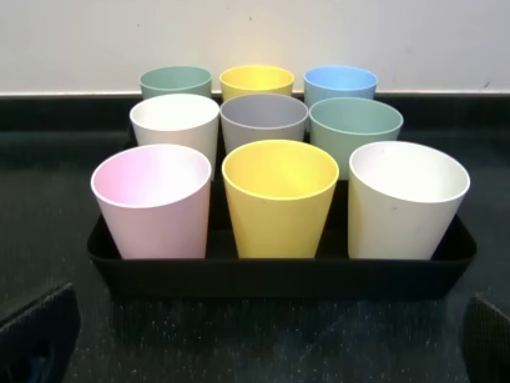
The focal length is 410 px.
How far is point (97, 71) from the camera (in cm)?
46.4
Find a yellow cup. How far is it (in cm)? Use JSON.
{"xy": [279, 172], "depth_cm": 29.9}
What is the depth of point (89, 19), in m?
0.43
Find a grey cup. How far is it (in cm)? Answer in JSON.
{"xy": [261, 116], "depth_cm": 36.7}
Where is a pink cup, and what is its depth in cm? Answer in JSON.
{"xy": [150, 182], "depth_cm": 29.4}
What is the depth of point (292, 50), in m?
0.45
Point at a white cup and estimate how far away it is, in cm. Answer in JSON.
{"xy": [410, 181], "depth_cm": 28.8}
